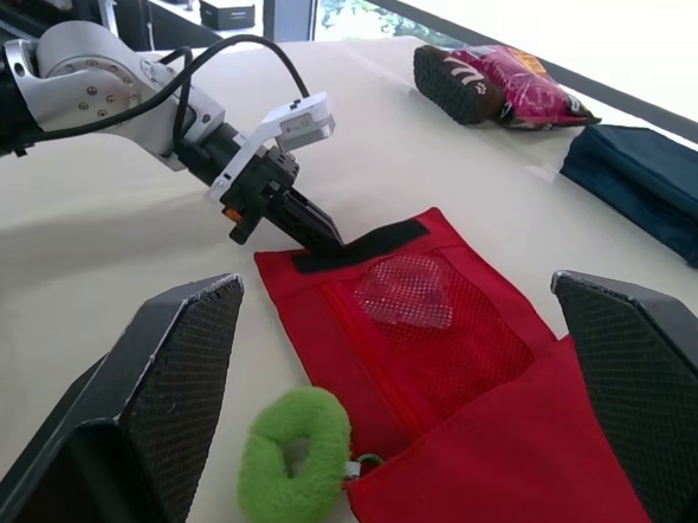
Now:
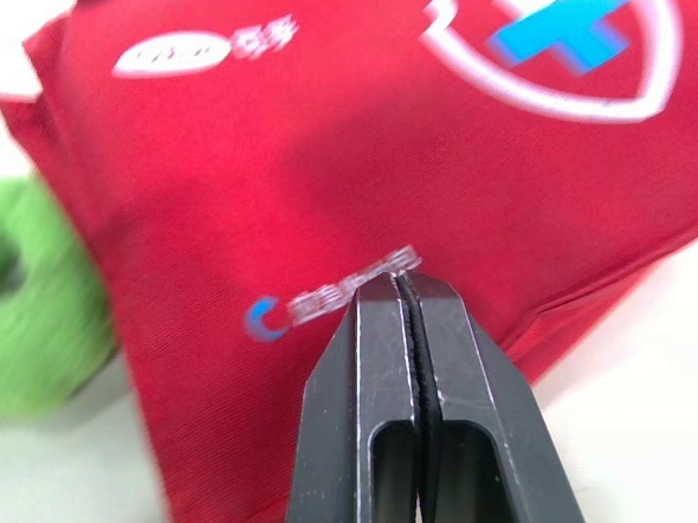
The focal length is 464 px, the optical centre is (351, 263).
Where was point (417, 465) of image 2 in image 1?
out of view
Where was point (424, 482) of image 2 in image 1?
out of view
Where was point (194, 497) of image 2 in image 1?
out of view
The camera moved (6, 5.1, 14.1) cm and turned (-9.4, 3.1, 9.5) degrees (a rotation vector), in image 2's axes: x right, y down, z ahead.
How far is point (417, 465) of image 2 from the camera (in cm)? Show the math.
In image 1: out of view, so can't triangulate
Depth ~ 6.1 cm
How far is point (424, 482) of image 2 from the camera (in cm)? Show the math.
In image 1: out of view, so can't triangulate
Depth ~ 6.3 cm
